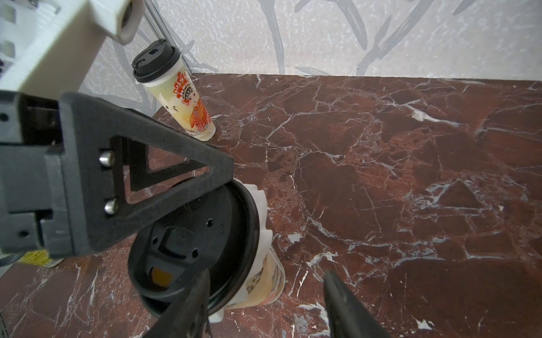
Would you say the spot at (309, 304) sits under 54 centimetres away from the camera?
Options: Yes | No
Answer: Yes
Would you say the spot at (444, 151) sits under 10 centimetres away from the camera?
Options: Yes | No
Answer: No
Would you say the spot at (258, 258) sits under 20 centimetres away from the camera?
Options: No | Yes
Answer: Yes
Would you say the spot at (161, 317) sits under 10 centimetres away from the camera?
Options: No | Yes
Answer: Yes
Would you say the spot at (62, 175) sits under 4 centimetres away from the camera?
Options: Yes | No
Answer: No
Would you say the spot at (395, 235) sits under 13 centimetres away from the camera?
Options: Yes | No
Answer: No
